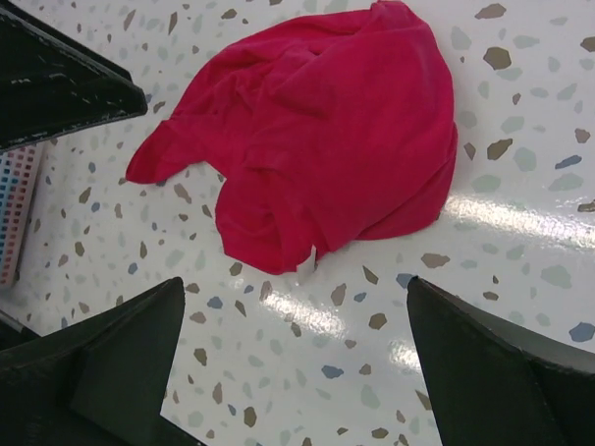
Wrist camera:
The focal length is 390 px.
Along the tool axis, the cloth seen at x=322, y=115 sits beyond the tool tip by 0.169 metres.
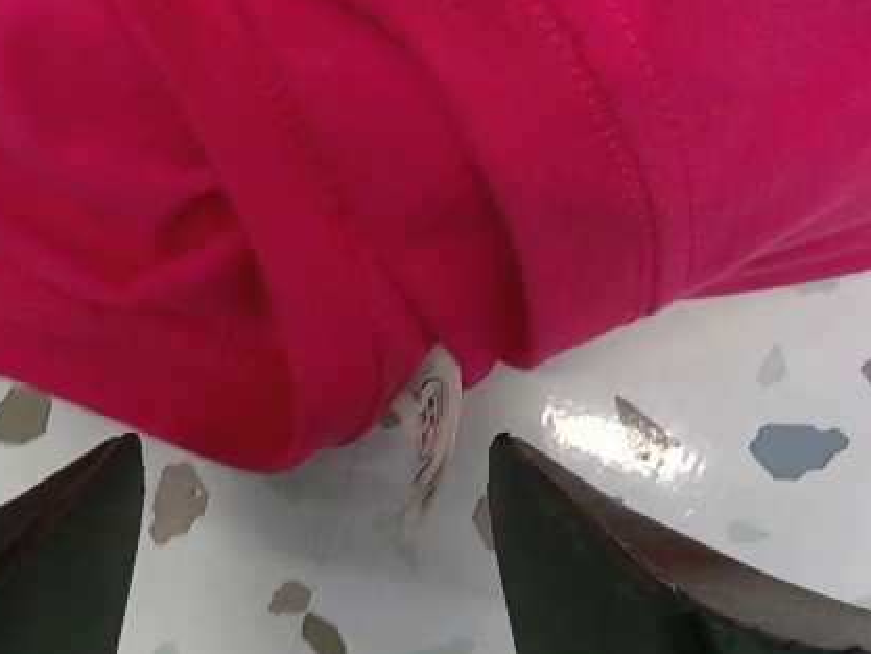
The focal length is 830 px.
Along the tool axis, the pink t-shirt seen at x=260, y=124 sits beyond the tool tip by 0.030 metres.
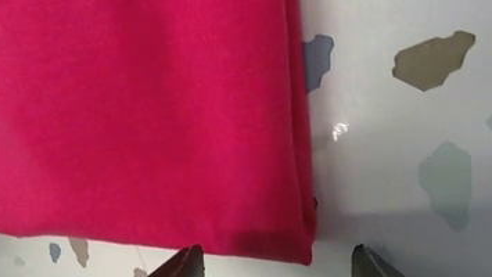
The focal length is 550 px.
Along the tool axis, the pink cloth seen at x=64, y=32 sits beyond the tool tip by 0.043 metres.
